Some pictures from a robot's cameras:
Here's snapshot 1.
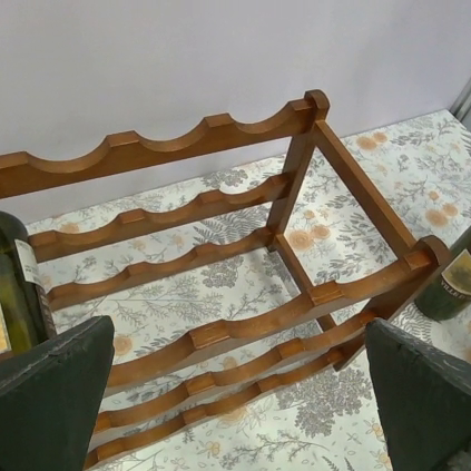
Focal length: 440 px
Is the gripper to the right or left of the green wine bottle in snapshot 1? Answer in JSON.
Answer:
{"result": "right"}
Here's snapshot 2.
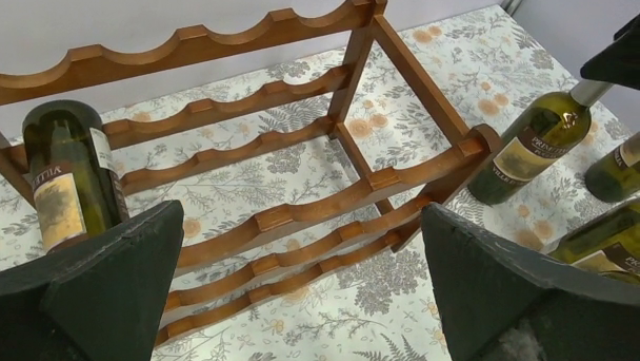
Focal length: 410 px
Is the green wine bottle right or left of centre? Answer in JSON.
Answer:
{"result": "left"}
